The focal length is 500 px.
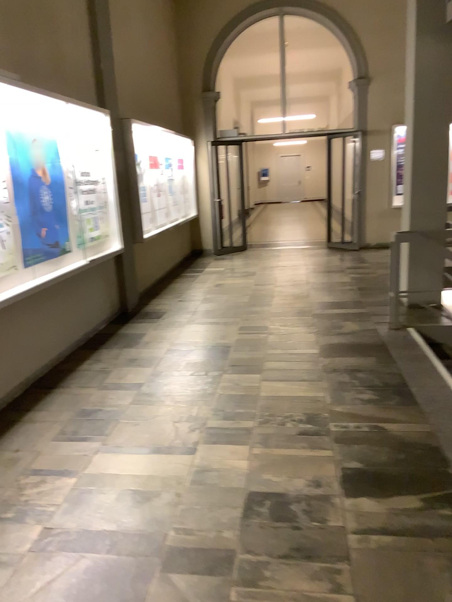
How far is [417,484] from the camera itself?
2396mm

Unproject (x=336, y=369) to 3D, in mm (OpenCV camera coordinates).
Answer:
(858, 576, 3846)

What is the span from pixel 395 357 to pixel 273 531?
2271 millimetres

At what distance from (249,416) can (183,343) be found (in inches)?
62.0

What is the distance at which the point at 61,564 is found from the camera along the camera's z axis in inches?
79.1

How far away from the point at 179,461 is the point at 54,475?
0.66 m

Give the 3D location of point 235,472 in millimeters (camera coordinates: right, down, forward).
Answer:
(54, 918, 2572)

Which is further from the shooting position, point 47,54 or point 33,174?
point 47,54

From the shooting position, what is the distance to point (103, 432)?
3.04m

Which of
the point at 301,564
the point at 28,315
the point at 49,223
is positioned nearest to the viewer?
the point at 301,564

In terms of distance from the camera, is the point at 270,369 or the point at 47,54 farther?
the point at 47,54

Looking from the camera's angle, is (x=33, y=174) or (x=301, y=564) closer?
(x=301, y=564)

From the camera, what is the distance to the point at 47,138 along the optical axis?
4.14 meters

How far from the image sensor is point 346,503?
2295 mm

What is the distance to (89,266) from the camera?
491 centimetres

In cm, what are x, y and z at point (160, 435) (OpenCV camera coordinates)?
(-39, 84, 298)

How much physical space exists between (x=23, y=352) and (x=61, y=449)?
1.19 meters

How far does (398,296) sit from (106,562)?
3.82 m

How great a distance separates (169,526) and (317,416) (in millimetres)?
1269

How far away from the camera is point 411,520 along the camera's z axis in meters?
2.17

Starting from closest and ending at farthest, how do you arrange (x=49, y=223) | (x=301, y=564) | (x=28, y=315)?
(x=301, y=564), (x=28, y=315), (x=49, y=223)

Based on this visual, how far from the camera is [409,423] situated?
2990mm

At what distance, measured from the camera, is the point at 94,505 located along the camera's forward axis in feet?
7.74
